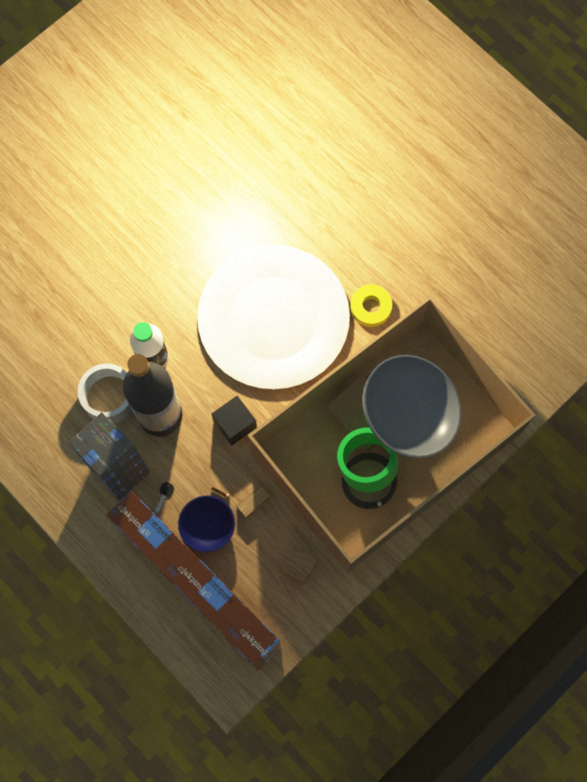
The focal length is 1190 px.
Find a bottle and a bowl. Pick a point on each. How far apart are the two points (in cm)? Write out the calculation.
Bottle: pixel (152, 396), depth ≈ 181.5 cm
Bowl: pixel (411, 406), depth ≈ 193.3 cm
Difference across the image ≈ 40.7 cm
Depth difference = 193.3 - 181.5 = 11.8 cm
Straight-line distance = √(difference across the image² + depth difference²) = √(40.7² + 11.8²) = 42.4 cm
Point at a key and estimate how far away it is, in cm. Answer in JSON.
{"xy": [164, 493], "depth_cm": 198.4}
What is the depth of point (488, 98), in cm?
218.3
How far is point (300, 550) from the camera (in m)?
1.918
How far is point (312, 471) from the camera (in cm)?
199.4
